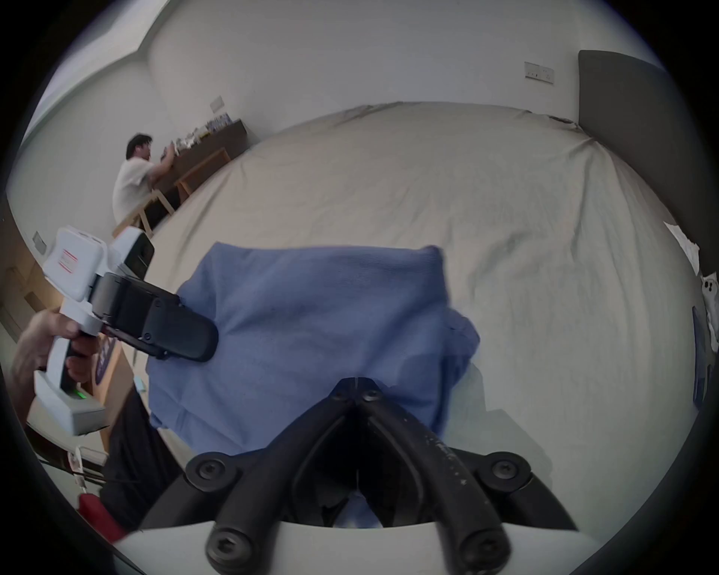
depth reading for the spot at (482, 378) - 122 mm.
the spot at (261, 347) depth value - 157 mm.
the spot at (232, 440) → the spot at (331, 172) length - 440 mm.
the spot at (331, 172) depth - 381 mm.
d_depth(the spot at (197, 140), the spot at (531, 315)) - 887 mm.
